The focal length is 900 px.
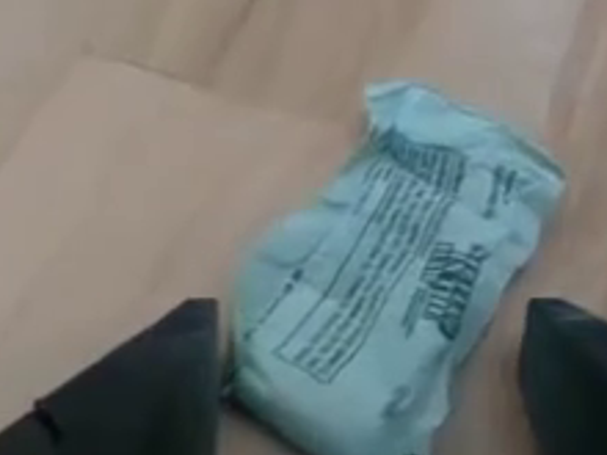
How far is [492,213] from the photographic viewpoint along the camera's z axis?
115mm

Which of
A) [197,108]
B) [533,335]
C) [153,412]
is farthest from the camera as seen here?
[197,108]

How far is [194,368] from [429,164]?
0.153 ft

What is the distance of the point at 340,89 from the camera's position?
0.435ft

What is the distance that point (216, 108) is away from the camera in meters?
0.131

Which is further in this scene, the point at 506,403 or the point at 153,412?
the point at 506,403

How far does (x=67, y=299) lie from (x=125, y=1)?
2.09 inches

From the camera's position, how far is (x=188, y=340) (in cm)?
9.2

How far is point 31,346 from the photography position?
113mm

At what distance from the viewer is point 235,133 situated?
0.129 meters

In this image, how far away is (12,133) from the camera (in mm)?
130

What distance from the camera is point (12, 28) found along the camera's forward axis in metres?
0.141

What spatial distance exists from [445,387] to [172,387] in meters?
0.038

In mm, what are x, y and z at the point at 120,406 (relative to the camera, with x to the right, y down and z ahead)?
(-15, 15, 75)

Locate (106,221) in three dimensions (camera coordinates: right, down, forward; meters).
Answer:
(-0.027, -0.001, 0.122)

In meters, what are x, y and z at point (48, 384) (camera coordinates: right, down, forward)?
(-0.032, 0.019, 0.111)

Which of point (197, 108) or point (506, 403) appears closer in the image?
point (506, 403)

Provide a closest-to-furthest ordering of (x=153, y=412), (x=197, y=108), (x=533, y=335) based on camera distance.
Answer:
(x=153, y=412) → (x=533, y=335) → (x=197, y=108)

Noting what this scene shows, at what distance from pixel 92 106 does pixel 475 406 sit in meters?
0.070

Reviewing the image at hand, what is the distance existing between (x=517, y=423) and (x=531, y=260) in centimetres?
2.2

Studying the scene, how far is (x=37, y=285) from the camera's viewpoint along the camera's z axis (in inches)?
4.63

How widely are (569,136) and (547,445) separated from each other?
0.047m
